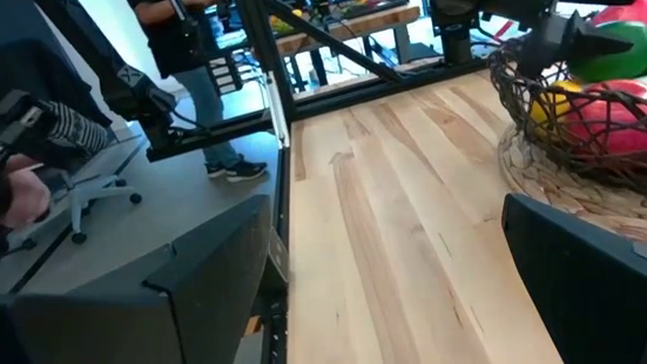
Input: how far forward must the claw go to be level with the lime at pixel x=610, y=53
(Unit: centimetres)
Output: Roughly 29.7 cm
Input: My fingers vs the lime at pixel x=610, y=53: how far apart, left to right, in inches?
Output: 9.4 in to the right
